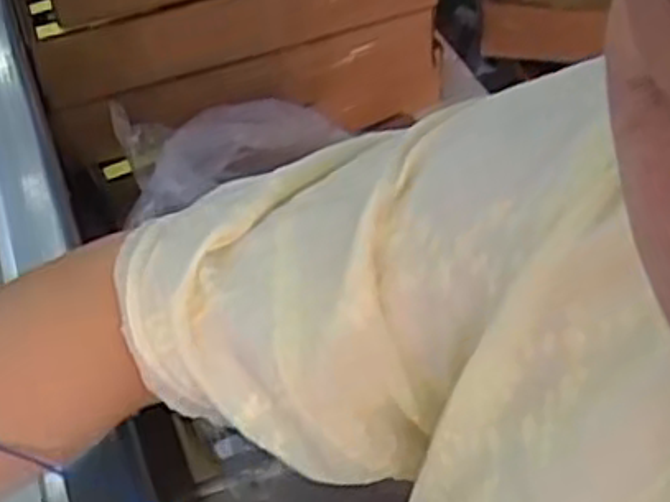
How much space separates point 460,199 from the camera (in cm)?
30.7

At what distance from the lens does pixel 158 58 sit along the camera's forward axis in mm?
823

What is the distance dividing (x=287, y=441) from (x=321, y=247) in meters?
0.08

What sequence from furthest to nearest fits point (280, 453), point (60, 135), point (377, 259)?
point (60, 135) > point (280, 453) > point (377, 259)

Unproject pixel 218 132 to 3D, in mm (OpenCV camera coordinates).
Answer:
(-89, -90, 745)

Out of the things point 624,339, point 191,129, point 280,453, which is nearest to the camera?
point 624,339

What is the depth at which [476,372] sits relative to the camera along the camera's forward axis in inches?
12.22

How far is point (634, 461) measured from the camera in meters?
0.27

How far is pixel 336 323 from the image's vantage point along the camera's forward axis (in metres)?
0.34

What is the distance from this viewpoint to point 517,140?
0.30m

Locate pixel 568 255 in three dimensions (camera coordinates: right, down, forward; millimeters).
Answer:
(63, 1, 277)

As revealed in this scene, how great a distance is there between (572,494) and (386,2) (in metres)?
0.65

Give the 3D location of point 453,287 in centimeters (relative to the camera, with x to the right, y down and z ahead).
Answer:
(3.6, 1.1, 31.1)

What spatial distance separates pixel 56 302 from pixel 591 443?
23.6cm

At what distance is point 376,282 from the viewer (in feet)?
1.09

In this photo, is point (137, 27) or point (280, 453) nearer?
point (280, 453)

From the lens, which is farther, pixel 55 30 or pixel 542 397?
pixel 55 30

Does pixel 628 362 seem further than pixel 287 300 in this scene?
No

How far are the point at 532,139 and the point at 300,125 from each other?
499 millimetres

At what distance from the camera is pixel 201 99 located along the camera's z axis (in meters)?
0.86

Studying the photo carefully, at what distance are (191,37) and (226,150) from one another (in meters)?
0.13

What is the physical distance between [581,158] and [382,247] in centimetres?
7.6

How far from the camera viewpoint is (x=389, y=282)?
12.96 inches
